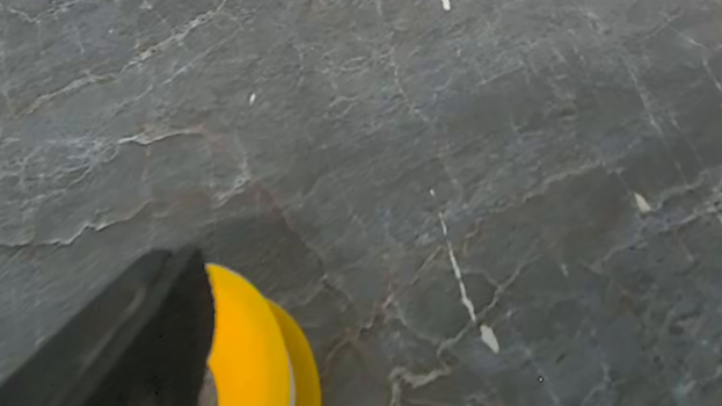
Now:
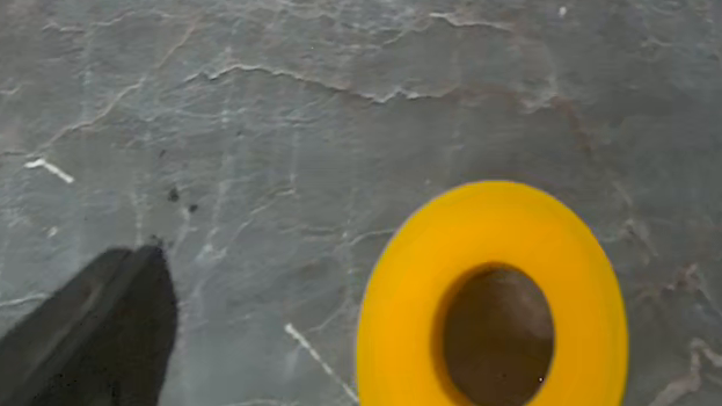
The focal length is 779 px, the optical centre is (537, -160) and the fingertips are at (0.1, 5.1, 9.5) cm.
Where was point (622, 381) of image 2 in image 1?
out of view
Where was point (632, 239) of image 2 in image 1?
[328, 292]
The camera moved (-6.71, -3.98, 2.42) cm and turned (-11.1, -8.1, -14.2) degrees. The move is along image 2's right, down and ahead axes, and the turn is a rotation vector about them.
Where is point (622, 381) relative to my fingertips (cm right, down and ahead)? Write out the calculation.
In image 1: out of view, so can't triangulate
Depth by eye ~ 16.2 cm
Right of the camera ~ 1.8 cm
Down from the camera ~ 10.5 cm
From the fingertips = (right, down, depth) - fingertips = (1.8, 10.5, 16.2) - (0.1, 5.1, 9.5) = (1.7, 5.4, 6.7) cm
If I closed now, would that point be between the fingertips? no
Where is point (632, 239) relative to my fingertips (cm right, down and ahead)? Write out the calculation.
In image 1: (328, 292)
Lens distortion: small
Without the rotation = (328, 292) rotated by (11.1, 8.1, 14.2) degrees = (379, 55)
Parallax in x = 379 - 632 = -253 px
Pixels from centre = 379 - 537 = -158 px
Depth = (focal length * move right - pixels from centre * move ahead) / parallax = (779 * (-6.71) - (-158) * 2.42) / (-253) = (-5227.09 - (-382.36)) / (-253) = -4844.73 / (-253) = 19.1 cm
Right of the camera ~ 2.3 cm
Down from the camera ~ 9.2 cm
From the fingertips = (right, down, depth) - fingertips = (2.3, 9.2, 19.1) - (0.1, 5.1, 9.5) = (2.2, 4.1, 9.6) cm
If I closed now, would that point be between the fingertips? no
